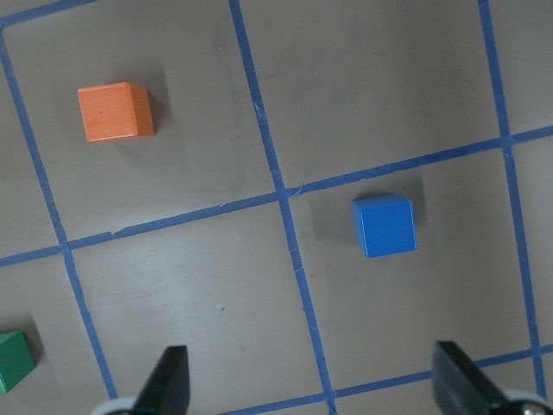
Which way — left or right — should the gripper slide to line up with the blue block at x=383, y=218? Right
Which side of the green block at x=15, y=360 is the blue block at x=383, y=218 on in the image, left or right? Right
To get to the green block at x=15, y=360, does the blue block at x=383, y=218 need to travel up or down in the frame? Down
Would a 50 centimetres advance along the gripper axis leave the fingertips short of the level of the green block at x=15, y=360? No
